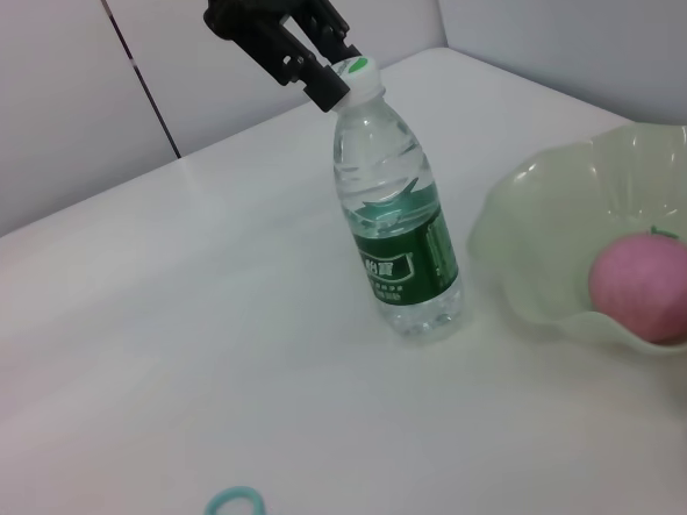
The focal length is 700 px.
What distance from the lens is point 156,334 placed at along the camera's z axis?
1.849 feet

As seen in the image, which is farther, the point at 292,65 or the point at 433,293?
the point at 433,293

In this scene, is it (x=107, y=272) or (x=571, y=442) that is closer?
(x=571, y=442)

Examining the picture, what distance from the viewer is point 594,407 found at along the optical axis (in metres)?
0.39

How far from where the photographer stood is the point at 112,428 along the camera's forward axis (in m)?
0.49

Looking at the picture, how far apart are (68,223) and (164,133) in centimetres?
15.3

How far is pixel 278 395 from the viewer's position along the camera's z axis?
46.7 cm

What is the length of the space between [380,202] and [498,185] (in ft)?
0.39

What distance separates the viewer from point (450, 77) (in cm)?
81.2

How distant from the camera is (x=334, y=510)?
38.3 centimetres

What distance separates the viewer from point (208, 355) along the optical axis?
1.717 feet

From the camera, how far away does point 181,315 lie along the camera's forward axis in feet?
1.88

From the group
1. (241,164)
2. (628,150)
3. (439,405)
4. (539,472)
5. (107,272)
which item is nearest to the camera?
(539,472)

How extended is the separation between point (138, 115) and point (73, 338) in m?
0.32

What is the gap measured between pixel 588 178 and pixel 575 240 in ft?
0.16

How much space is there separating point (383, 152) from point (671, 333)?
188mm

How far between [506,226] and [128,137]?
20.06 inches

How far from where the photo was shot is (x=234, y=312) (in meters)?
0.56

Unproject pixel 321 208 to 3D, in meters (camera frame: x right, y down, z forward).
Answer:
(-0.020, -0.045, 0.652)

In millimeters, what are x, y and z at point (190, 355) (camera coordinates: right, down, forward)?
(-115, 73, 530)

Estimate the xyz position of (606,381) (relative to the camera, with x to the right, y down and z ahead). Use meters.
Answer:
(0.150, 0.071, 0.402)

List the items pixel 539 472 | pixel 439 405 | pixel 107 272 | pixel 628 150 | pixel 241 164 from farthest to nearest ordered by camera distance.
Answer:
pixel 241 164 > pixel 107 272 > pixel 628 150 > pixel 439 405 > pixel 539 472

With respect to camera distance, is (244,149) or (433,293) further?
(244,149)
